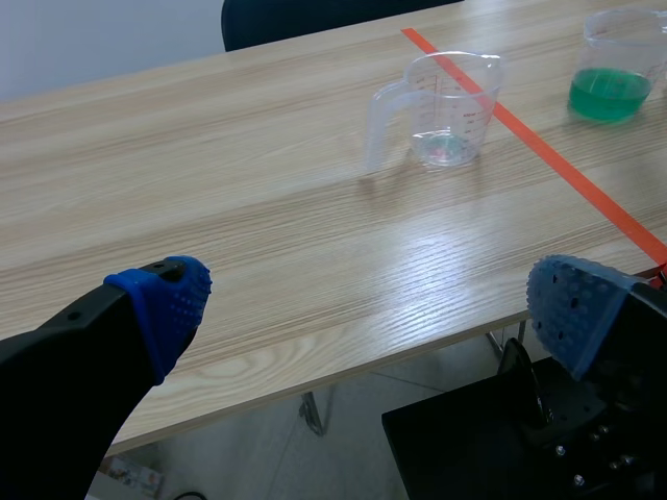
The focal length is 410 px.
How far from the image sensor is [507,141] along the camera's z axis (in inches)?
17.47

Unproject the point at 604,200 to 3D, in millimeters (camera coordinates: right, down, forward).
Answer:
(247, -53, 373)

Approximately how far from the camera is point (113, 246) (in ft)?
1.28

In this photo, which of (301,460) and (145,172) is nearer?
(145,172)

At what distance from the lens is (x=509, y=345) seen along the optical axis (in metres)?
0.52

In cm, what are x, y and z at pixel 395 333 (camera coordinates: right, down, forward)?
(4.4, 5.6, 30.4)

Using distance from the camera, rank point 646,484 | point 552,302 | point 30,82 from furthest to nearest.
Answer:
1. point 30,82
2. point 646,484
3. point 552,302

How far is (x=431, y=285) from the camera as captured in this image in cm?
33.0

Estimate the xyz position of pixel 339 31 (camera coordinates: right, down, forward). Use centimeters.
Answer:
(0.4, -37.7, 67.7)

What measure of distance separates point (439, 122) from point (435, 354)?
805mm

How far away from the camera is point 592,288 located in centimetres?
8.7

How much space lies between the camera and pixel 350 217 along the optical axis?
0.39 meters

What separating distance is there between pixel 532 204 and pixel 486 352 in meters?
0.77

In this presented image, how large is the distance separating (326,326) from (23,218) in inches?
14.07

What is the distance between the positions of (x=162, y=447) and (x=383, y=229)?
2.993 ft

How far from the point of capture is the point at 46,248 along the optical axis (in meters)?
0.40

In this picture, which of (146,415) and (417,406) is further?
(417,406)

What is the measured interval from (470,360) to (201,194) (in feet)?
2.82

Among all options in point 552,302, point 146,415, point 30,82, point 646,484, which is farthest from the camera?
point 30,82

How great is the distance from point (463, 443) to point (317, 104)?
0.45 meters

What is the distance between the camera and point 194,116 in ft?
1.76

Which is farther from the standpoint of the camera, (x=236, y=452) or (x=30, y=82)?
(x=236, y=452)

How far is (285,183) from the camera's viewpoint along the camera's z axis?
43.0 cm
